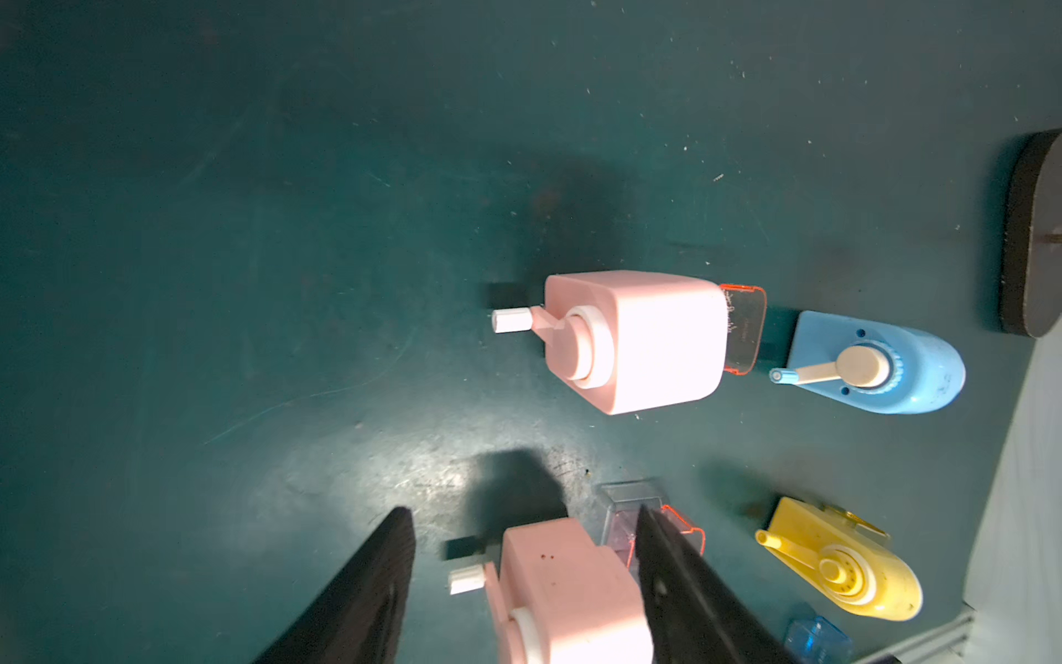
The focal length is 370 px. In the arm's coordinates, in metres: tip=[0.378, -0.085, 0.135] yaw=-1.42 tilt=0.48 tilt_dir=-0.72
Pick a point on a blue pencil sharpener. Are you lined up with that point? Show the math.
Blue pencil sharpener: pixel (883, 367)
Spot straight below the gripper: (445, 386)
Offset right in the picture: about 0.267 m
Offset up in the picture: about 0.001 m
Picture right, in the arm's axes = (cos(yaw), sin(yaw)) = (cos(-1.42), sin(-1.42)) = (0.150, -0.989)
Picture up, in the arm's axes = (-sin(yaw), cos(yaw)) = (0.989, 0.150)
Move = offset right * picture right + offset up * picture up = 0.267 * (0.150, -0.989) + 0.001 * (0.989, 0.150) = (0.041, -0.264) m
Target = tip + move = (0.378, -0.085) + (0.041, -0.264) = (0.419, -0.349) m
Distance to move = sqrt(0.041^2 + (-0.264)^2) = 0.267 m
Lined up (within 0.02 m)? 0.267 >= 0.02, so no
